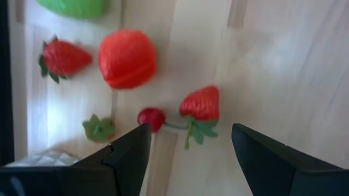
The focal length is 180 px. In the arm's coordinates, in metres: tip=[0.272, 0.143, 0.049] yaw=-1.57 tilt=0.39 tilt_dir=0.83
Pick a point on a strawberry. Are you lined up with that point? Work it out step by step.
Strawberry: at (202, 103)
Where the gripper would land: (197, 123)
Offset right in the image ≈ 0.003 m
Offset up in the image ≈ 0.014 m
Image right, in the arm's axes = (cos(yaw), sin(yaw)) = (cos(-1.57), sin(-1.57)) = (0.001, -1.000)
Image up, in the arm's axes = (-sin(yaw), cos(yaw)) = (1.000, 0.001)
Move = offset right × image right + offset up × image up = 0.003 × (0.001, -1.000) + 0.014 × (1.000, 0.001) = (0.014, -0.003) m
Target = tip + move = (0.272, 0.143) + (0.014, -0.003) = (0.286, 0.140) m
Distance to move = √(0.014² + (-0.003)²) = 0.014 m
Lined up (within 0.02 m)? 0.014 < 0.02, so yes
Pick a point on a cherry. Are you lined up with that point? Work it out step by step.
Cherry: at (151, 118)
Where the gripper would land: (197, 123)
Offset right in the image ≈ -0.040 m
Offset up in the image ≈ 0.000 m
Image right, in the arm's axes = (cos(yaw), sin(yaw)) = (cos(-1.57), sin(-1.57)) = (0.001, -1.000)
Image up, in the arm's axes = (-sin(yaw), cos(yaw)) = (1.000, 0.001)
Move = offset right × image right + offset up × image up = -0.040 × (0.001, -1.000) + 0.000 × (1.000, 0.001) = (0.000, 0.040) m
Target = tip + move = (0.272, 0.143) + (0.000, 0.040) = (0.272, 0.183) m
Distance to move = √(0.000² + 0.040²) = 0.040 m
Lined up (within 0.02 m)? 0.040 ≥ 0.02, so no
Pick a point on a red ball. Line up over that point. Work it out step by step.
Red ball: at (126, 58)
Where the gripper would land: (197, 123)
Offset right in the image ≈ -0.048 m
Offset up in the image ≈ 0.046 m
Image right, in the arm's axes = (cos(yaw), sin(yaw)) = (cos(-1.57), sin(-1.57)) = (0.001, -1.000)
Image up, in the arm's axes = (-sin(yaw), cos(yaw)) = (1.000, 0.001)
Move = offset right × image right + offset up × image up = -0.048 × (0.001, -1.000) + 0.046 × (1.000, 0.001) = (0.046, 0.048) m
Target = tip + move = (0.272, 0.143) + (0.046, 0.048) = (0.318, 0.191) m
Distance to move = √(0.046² + 0.048²) = 0.066 m
Lined up before moving (within 0.02 m)? 0.066 ≥ 0.02, so no
